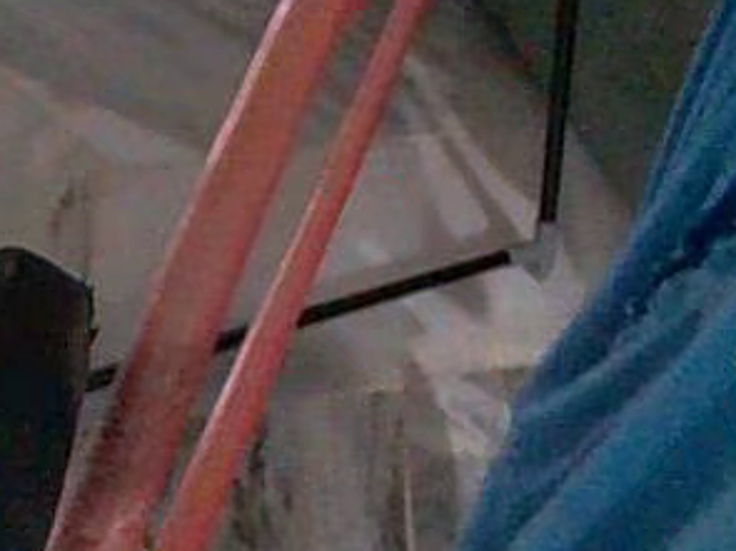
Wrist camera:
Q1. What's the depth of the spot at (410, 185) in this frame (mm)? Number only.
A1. 1077

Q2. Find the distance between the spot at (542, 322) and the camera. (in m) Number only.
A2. 1.013

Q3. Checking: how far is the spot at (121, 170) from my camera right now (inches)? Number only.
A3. 41.0

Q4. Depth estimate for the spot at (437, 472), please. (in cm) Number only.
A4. 90.7

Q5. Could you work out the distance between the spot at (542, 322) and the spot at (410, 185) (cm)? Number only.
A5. 20.2

